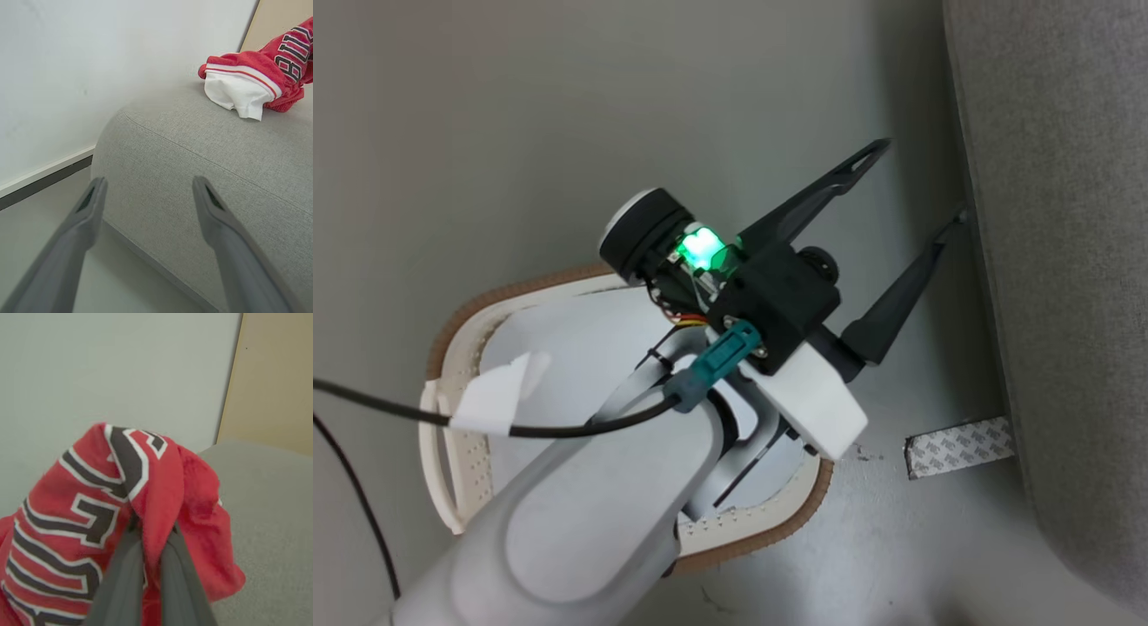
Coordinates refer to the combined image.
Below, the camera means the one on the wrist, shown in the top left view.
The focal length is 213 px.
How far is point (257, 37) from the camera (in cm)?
123.1
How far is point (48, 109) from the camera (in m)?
0.508
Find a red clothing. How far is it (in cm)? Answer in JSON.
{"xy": [257, 74], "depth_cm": 34.6}
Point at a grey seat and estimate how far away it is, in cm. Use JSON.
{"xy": [257, 182], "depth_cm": 27.0}
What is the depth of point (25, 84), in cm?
43.6
